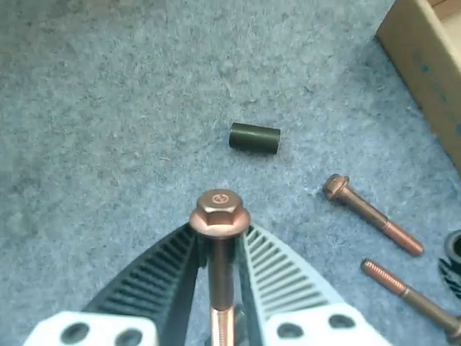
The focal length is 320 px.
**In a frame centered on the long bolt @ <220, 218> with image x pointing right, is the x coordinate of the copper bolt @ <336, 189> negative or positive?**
positive

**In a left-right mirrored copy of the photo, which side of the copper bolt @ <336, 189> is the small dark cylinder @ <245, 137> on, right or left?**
right

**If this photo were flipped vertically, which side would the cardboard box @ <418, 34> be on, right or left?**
right

